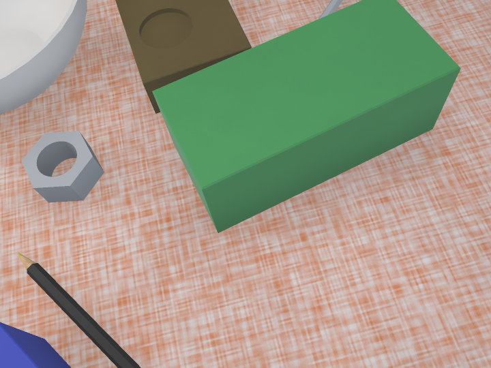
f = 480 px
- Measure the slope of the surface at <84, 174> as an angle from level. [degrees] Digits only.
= 89
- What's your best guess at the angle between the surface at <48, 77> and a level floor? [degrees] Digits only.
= 62
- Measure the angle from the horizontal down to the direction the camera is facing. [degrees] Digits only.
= 62
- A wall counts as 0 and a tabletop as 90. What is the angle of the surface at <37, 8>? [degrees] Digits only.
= 52
